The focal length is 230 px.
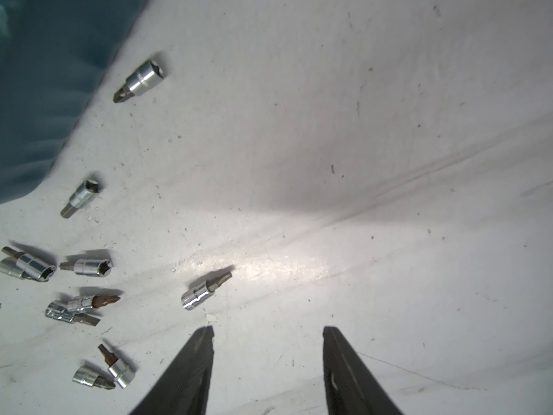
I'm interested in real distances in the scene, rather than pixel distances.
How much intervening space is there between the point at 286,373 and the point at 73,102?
0.696 feet

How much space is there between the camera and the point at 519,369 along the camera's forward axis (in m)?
0.158

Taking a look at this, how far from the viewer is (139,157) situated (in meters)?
0.142

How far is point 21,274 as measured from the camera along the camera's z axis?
0.162 m

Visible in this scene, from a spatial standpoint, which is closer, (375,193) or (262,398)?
(375,193)

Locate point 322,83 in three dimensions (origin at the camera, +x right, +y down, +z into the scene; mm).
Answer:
(24, -61, 124)

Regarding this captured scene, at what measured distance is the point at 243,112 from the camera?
0.427 ft

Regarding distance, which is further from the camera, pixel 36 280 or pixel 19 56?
pixel 36 280

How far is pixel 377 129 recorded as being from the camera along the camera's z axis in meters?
0.127

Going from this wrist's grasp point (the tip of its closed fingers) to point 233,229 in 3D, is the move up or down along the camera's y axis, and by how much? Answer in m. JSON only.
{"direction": "up", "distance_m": 0.037}

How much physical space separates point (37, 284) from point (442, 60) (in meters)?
0.301

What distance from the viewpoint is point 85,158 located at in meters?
0.145

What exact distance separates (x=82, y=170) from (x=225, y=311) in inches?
5.14

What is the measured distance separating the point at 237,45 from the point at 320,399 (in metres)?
0.230

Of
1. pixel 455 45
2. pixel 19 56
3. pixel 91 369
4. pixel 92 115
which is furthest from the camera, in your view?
pixel 91 369

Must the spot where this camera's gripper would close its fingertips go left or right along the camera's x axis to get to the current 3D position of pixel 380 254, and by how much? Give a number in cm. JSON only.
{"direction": "right", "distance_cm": 6.6}

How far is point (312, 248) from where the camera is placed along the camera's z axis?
0.485 ft

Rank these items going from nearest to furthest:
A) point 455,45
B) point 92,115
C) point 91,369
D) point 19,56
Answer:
point 19,56
point 455,45
point 92,115
point 91,369

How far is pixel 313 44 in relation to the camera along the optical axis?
0.391 ft

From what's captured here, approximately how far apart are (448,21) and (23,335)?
0.356 meters

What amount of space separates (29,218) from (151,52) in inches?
5.63

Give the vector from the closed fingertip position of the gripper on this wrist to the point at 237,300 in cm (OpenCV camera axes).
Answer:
(-2.5, 1.0, 6.7)

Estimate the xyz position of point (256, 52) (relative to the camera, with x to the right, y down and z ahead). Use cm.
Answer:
(-1.1, -7.6, 12.2)

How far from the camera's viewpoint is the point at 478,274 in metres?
0.143

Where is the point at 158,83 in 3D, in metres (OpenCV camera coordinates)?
(-0.067, -0.065, 0.130)

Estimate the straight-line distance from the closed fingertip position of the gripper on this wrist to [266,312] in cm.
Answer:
7.0

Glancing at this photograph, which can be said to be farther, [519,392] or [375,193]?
[519,392]
